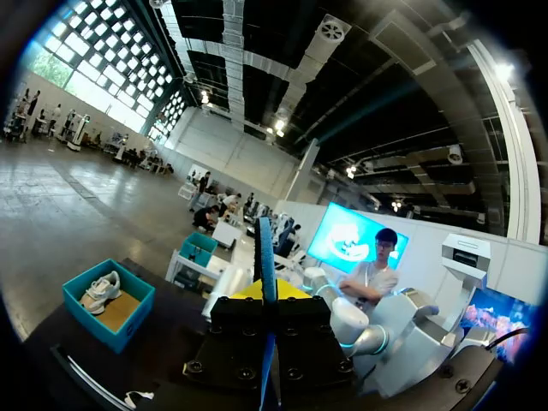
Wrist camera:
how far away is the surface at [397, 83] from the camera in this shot 2.13 m
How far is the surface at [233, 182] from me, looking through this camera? 7.68 m
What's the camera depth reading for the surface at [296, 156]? 7.67 m
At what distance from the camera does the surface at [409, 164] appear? 4.13 m
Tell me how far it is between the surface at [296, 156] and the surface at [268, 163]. 1.29 m
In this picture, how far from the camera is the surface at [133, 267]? 0.85 m
